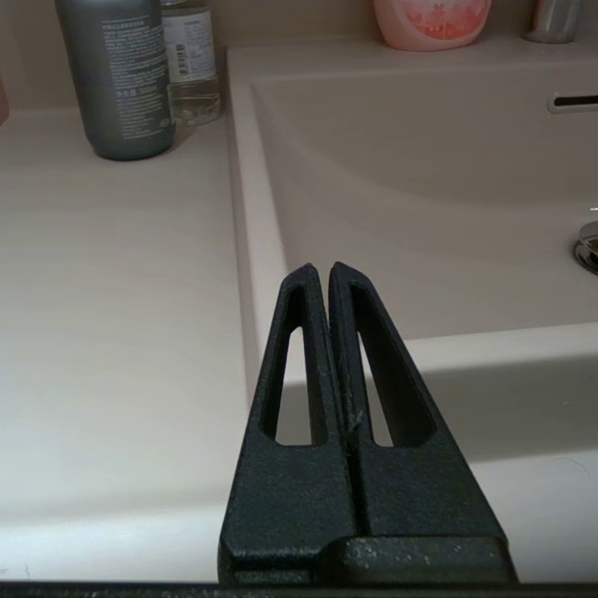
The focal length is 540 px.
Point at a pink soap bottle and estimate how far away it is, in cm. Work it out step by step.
Pixel: (428, 26)
Edge pixels: (379, 25), (483, 25)
Size in pixels = 483 - 379 = 104 px
Physical size ≈ 9.3 cm
Distance from the camera = focal length × physical size / size in pixels = 540 × 9.3 / 104 = 48.3 cm
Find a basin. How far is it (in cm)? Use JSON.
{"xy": [431, 164], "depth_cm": 46.9}
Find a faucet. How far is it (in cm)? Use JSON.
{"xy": [553, 27], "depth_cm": 48.1}
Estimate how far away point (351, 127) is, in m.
0.45
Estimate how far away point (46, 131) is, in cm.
48.8
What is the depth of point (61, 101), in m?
0.53
